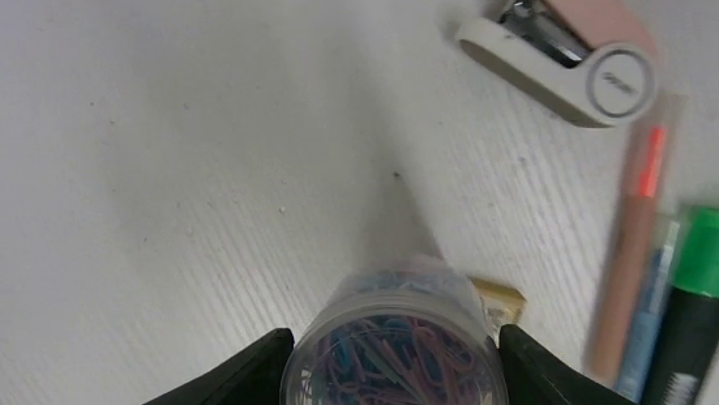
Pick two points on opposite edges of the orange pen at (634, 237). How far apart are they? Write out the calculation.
Physical size: about 1.3 cm
Edge pixels: (618, 234), (651, 241)
Size in the image = sqrt((651 - 618)^2 + (241 - 234)^2) = 34 px
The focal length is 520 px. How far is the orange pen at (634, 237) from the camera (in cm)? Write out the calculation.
Depth = focal length * physical size / size in the image = 520 * 1.3 / 34 = 19.9 cm
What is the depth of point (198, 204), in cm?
19.8
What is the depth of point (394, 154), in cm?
19.5
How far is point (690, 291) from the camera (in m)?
0.199
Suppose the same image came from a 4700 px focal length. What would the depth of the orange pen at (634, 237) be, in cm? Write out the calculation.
Depth = focal length * physical size / size in the image = 4700 * 1.3 / 34 = 179.7 cm
